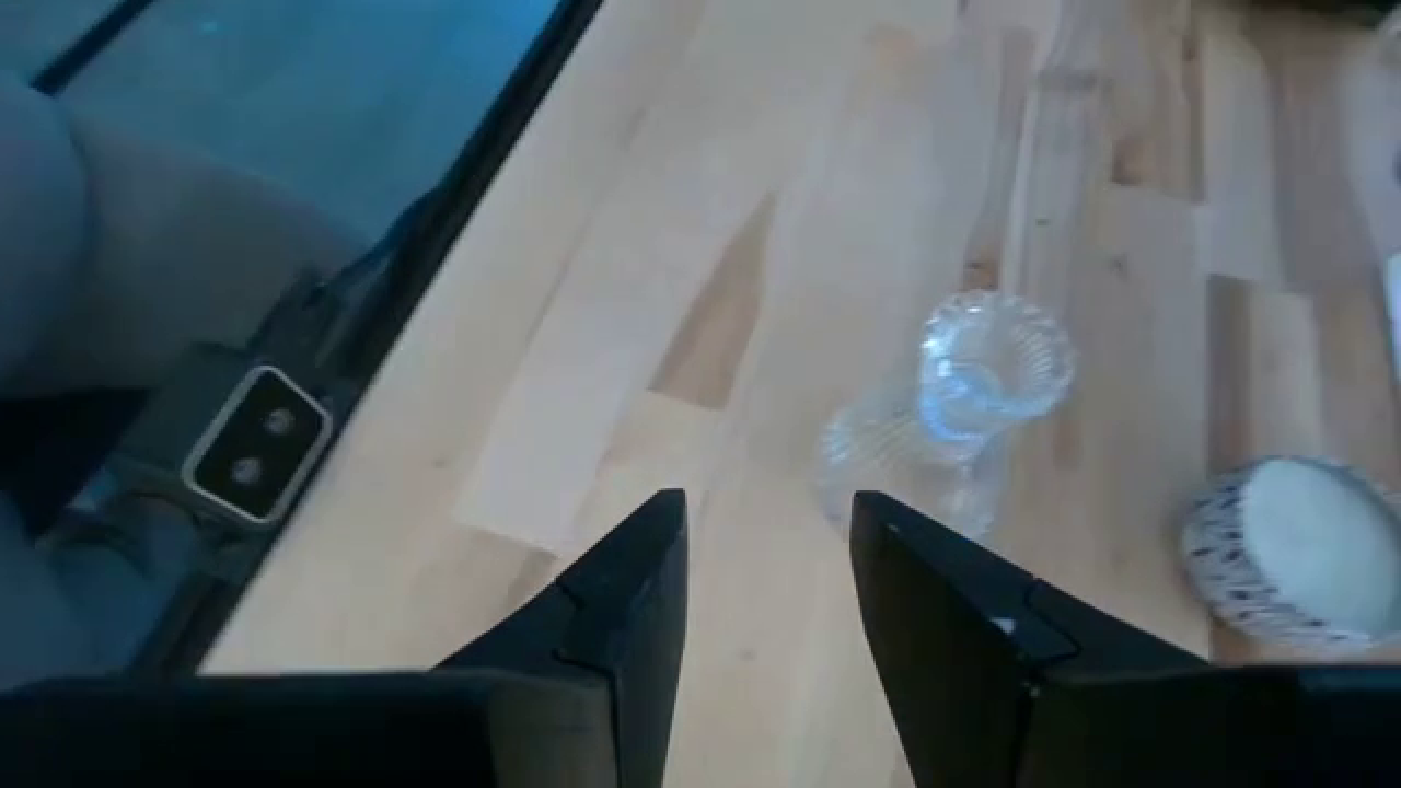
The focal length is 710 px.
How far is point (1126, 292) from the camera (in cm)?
30.5
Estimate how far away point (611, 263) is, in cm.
30.3
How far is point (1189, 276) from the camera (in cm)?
31.0
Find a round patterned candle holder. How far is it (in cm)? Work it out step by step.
Position in the image: (1292, 539)
Edges: (1290, 458), (1290, 644)
Apparent span = 644 − 458 = 186 px
True span ≈ 6.0 cm
Distance = focal length × true span / apparent span = 710 × 6.0 / 186 = 22.9 cm
